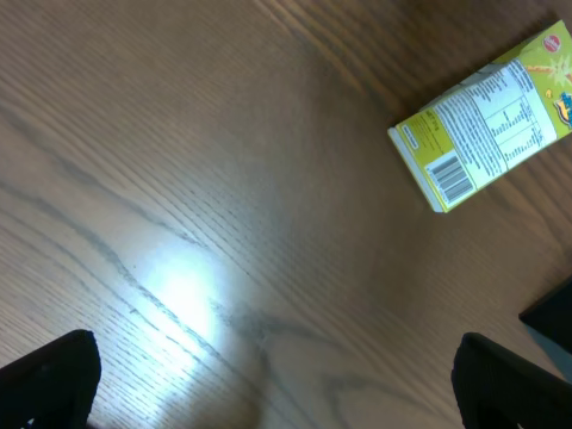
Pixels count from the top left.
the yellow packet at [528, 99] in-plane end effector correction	Right: 19.2 cm, up: 2.4 cm.
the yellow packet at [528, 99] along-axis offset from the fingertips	22.6 cm.
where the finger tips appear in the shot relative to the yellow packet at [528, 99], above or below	Below.
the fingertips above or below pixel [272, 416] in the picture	Above.
